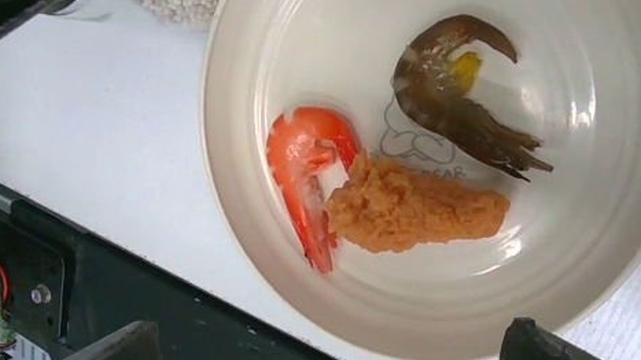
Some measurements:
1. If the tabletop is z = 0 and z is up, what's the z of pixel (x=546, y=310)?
Roughly 2 cm.
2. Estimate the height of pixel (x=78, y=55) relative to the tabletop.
Roughly 0 cm.
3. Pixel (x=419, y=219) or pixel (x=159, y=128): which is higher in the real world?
Pixel (x=419, y=219).
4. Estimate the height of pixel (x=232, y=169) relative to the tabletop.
Roughly 2 cm.
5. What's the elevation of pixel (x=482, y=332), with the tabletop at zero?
Roughly 2 cm.
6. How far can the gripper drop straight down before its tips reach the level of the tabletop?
Roughly 13 cm.
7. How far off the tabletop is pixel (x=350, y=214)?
Roughly 4 cm.
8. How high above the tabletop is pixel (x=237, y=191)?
Roughly 2 cm.
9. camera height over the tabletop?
Roughly 25 cm.
